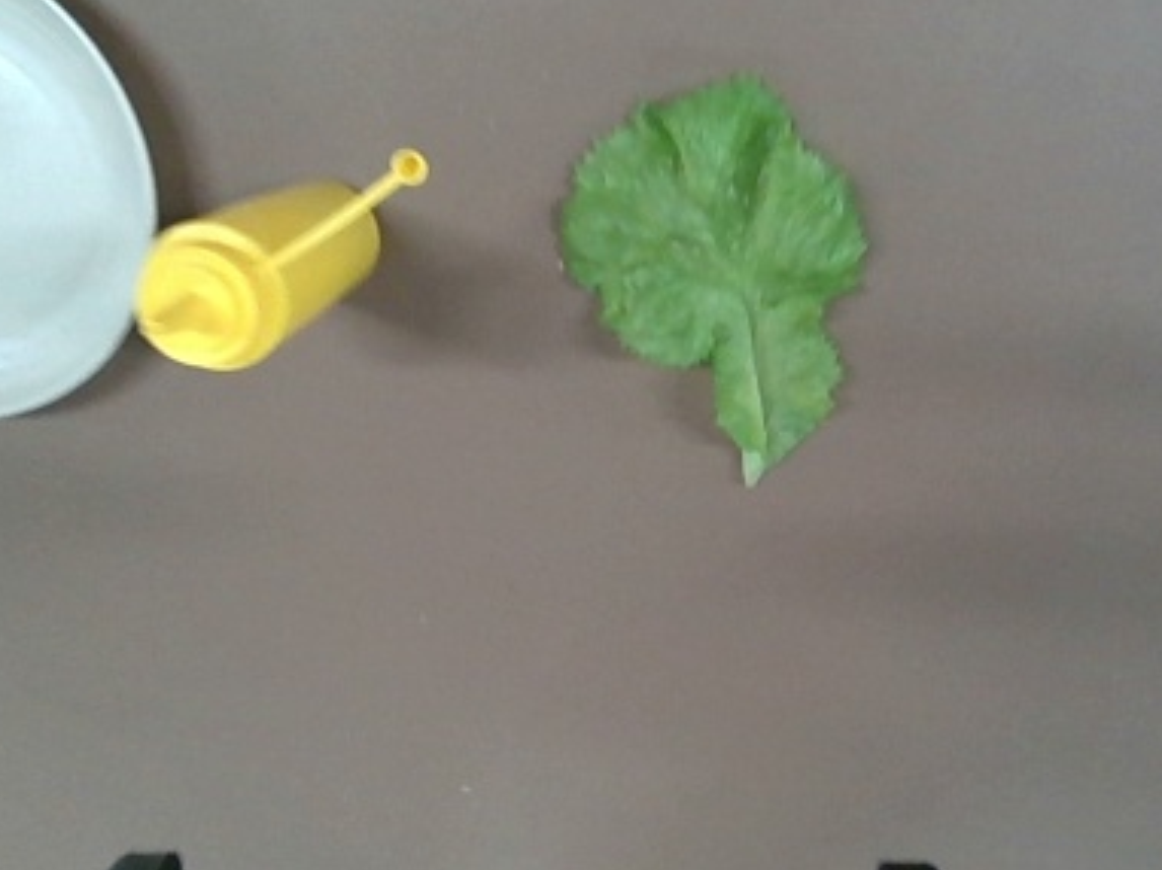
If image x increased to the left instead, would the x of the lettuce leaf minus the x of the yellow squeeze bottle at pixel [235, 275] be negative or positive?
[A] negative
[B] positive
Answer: A
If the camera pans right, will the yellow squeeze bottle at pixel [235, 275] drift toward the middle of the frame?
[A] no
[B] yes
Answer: A
